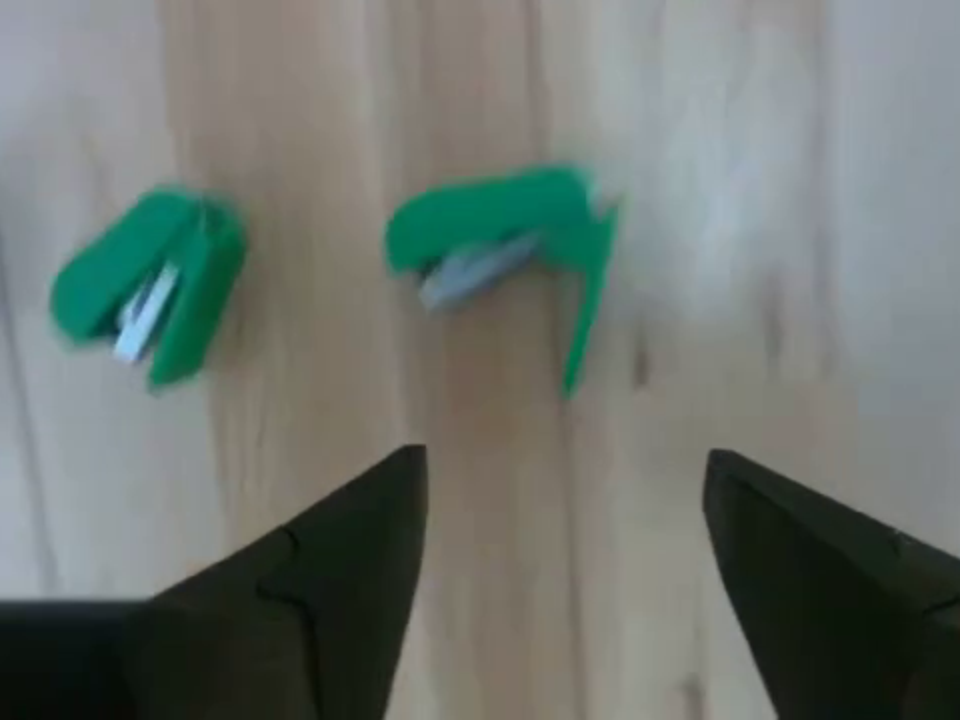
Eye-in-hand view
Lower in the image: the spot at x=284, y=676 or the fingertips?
The spot at x=284, y=676.
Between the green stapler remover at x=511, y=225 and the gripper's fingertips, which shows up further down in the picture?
The gripper's fingertips.
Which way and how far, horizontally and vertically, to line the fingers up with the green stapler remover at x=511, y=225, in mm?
11 mm left / 38 mm up.
